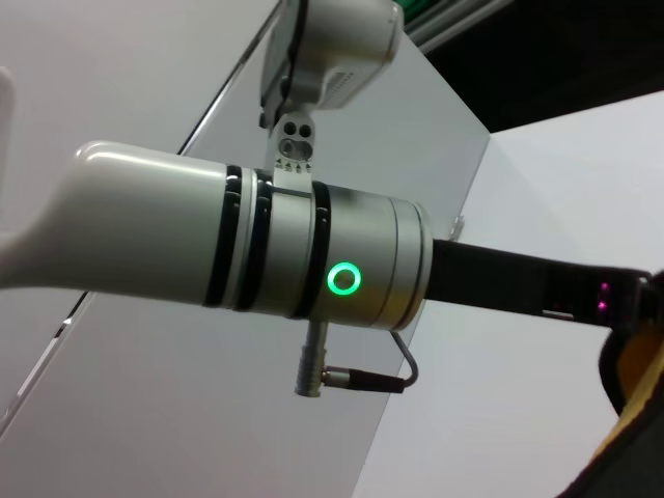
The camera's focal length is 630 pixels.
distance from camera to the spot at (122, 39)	65.0 centimeters
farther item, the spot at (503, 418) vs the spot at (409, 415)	the spot at (409, 415)
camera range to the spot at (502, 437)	62.1 centimeters
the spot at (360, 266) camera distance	22.8 centimeters
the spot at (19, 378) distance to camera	55.4 centimeters
